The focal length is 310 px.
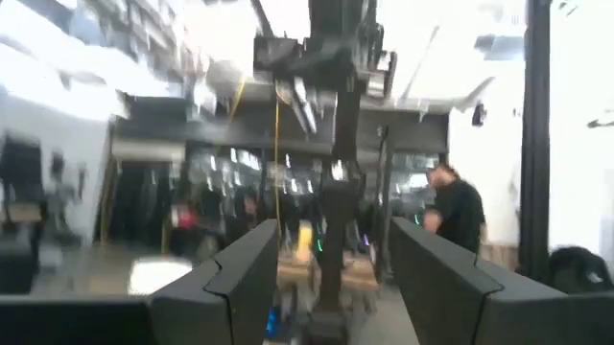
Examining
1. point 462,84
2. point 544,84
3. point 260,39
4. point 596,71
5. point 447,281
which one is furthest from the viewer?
point 462,84

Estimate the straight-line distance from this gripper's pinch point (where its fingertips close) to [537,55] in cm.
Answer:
70.6

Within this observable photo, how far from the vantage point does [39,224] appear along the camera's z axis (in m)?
3.276

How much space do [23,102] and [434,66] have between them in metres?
4.772

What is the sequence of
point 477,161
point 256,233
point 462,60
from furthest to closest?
point 477,161, point 462,60, point 256,233

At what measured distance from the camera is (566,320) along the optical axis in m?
0.042

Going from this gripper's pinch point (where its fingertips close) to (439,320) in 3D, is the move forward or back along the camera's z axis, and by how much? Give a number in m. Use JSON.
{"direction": "back", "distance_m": 0.036}

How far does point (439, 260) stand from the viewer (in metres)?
0.074

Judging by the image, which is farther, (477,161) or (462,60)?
(477,161)

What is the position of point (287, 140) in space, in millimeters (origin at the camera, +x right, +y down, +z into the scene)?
(-344, -557, 4942)

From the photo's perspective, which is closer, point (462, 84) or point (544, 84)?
point (544, 84)

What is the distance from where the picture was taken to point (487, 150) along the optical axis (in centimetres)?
460.3

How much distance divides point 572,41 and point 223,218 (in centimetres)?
455.0

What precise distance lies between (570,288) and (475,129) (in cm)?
305.4

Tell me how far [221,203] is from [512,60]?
4006 mm

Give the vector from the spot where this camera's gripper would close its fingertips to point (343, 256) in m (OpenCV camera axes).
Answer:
(0.057, 0.137, 0.492)

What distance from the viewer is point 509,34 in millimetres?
2530

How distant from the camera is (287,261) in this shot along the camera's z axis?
2.088 metres

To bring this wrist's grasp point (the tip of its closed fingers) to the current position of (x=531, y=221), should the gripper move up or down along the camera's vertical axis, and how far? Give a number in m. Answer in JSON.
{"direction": "down", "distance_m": 0.066}

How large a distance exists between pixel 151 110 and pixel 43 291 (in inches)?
108.01

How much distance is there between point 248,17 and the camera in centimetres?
331.7

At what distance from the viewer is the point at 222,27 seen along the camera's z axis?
344.4 cm

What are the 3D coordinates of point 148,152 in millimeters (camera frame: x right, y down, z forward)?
(-2454, -346, 4724)

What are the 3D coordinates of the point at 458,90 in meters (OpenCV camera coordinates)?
(2.124, -1.212, 4.407)

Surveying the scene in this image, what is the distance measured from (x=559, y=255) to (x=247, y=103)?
4277mm

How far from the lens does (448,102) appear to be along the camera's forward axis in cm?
475.9

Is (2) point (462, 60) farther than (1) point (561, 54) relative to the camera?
Yes
